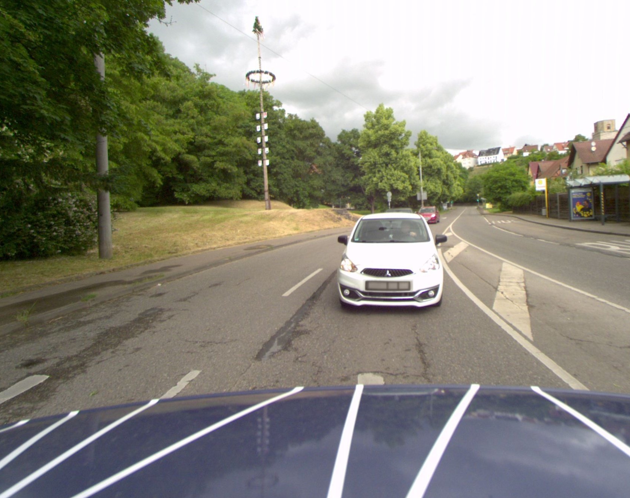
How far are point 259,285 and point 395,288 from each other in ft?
13.9

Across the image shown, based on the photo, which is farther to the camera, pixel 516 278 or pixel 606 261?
pixel 606 261

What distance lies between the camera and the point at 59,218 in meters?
11.6

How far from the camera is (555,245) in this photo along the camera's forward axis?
1268 centimetres

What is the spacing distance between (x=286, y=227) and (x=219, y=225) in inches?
166

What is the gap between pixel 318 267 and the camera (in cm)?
1039

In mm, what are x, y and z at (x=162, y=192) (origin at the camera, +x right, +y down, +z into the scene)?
(-20637, -7978, 49833)

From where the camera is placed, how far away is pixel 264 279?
8.85 meters

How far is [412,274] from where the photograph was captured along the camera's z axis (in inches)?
186

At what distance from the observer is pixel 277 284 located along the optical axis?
8.31m

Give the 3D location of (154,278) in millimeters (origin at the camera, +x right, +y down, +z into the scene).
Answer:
(-3948, 699, 9386)

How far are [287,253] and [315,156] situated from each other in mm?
49163

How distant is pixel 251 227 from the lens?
70.5 feet

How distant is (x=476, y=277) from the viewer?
25.2ft

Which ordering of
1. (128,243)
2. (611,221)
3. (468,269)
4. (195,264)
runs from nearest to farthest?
(468,269)
(195,264)
(128,243)
(611,221)

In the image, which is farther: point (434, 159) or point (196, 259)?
point (434, 159)

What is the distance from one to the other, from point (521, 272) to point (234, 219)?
20516 mm

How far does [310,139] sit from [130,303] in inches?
2218

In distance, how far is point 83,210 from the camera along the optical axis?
493 inches

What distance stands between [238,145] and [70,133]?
31.6 meters

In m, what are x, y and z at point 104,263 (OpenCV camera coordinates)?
(-6.04, 0.34, 11.02)

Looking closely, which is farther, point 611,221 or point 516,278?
point 611,221

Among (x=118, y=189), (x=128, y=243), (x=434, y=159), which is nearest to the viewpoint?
(x=118, y=189)
